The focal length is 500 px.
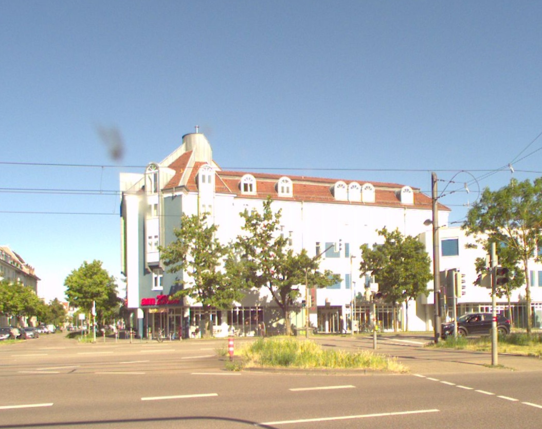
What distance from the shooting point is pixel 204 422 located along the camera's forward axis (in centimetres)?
681

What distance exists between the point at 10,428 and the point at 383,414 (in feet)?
17.9

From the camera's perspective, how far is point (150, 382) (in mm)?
11319

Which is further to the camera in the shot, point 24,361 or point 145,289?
point 145,289

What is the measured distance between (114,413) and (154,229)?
40.9 meters

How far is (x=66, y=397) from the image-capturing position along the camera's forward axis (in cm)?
952

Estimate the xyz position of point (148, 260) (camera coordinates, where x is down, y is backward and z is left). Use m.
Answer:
(4.34, -47.34, 11.52)

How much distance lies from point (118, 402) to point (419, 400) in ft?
17.7

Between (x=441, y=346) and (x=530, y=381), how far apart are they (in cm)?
1198

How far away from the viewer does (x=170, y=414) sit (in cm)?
742

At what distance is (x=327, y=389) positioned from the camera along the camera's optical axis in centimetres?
978

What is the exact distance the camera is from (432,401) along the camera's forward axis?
8187 mm

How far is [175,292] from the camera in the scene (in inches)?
1807

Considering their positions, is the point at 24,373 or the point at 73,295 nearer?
the point at 24,373

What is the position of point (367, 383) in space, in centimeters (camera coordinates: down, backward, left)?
(363, -1039, -212)

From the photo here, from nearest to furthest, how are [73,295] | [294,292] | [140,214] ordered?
[294,292] < [140,214] < [73,295]

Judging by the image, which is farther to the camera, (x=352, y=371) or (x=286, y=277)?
(x=286, y=277)

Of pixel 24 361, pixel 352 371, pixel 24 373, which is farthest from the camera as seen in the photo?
pixel 24 361

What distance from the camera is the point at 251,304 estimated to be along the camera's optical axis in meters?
49.4

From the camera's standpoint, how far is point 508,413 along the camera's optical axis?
23.0ft

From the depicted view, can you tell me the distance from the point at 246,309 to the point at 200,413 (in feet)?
139

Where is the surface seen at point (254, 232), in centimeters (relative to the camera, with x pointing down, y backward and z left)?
(177, -4634, 149)

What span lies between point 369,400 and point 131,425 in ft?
13.4
